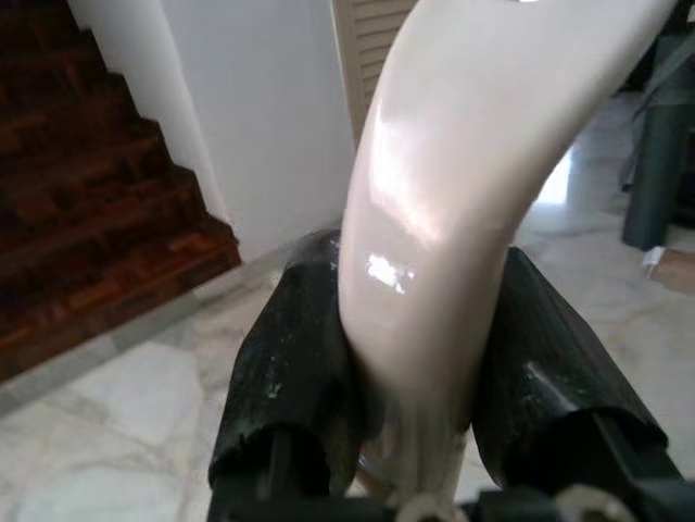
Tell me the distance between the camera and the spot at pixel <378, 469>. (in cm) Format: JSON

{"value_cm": 7.3}

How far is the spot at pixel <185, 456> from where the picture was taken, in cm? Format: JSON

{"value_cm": 93.6}

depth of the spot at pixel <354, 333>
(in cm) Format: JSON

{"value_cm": 6.2}

